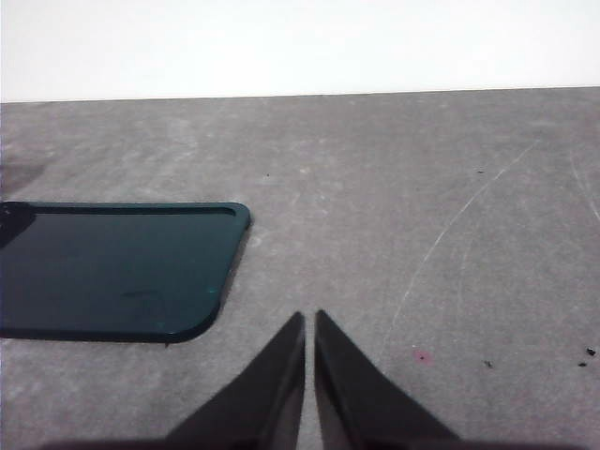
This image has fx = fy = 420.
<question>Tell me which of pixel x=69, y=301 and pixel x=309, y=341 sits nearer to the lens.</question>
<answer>Pixel x=309, y=341 is nearer.</answer>
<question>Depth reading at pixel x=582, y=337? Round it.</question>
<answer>26 centimetres, roughly.</answer>
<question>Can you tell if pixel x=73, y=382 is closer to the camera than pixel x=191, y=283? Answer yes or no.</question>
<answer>Yes.</answer>
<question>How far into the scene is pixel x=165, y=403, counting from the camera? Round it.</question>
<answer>Looks like 23 centimetres.</answer>
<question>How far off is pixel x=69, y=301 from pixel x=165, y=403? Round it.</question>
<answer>~12 centimetres</answer>
